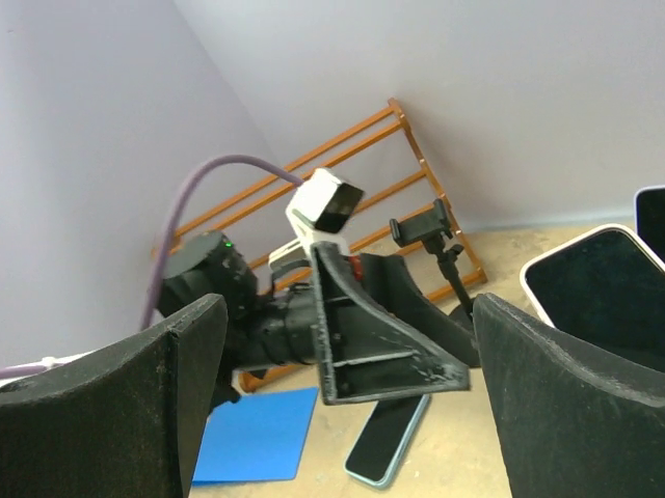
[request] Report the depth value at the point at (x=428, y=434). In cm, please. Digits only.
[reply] 59.4
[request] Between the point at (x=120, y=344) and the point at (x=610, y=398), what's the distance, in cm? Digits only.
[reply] 9.6
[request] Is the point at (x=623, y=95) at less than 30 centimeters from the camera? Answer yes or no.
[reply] no
